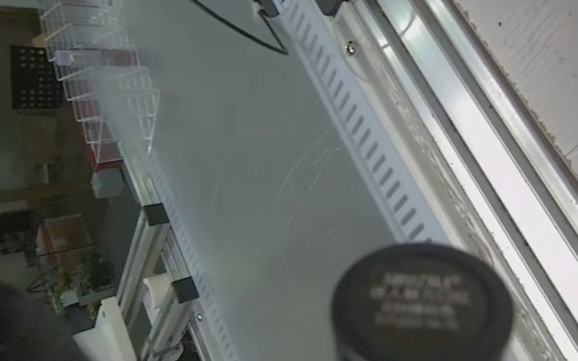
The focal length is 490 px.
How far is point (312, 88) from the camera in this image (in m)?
0.392

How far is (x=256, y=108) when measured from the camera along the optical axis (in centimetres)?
46.5

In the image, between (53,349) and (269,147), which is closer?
(53,349)

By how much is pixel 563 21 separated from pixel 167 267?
1.994 ft

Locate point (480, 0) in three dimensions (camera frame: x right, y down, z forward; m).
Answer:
(0.109, -0.095, 0.259)

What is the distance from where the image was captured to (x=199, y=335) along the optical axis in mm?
663

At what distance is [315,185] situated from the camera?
0.402 metres

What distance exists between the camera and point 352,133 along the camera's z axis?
35.6cm

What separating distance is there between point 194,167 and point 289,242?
0.195m

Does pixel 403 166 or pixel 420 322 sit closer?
pixel 420 322

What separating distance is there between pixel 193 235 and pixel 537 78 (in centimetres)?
47.4

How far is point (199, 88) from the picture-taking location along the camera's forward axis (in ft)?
1.823

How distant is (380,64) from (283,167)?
14.8 centimetres

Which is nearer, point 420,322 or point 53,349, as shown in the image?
point 420,322

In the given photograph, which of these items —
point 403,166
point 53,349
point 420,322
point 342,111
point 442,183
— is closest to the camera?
point 420,322

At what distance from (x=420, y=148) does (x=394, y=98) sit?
3.7 cm

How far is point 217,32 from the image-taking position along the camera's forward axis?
504 mm

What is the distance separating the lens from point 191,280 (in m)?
0.650

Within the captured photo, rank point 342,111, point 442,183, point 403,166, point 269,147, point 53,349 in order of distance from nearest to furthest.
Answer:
point 53,349, point 442,183, point 403,166, point 342,111, point 269,147

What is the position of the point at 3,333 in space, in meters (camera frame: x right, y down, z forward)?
(-0.066, 0.035, 0.132)

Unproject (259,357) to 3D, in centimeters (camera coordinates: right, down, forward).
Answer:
(-2.6, 18.0, 53.3)

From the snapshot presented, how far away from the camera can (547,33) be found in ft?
0.749

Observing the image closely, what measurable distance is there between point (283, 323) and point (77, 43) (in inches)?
17.18
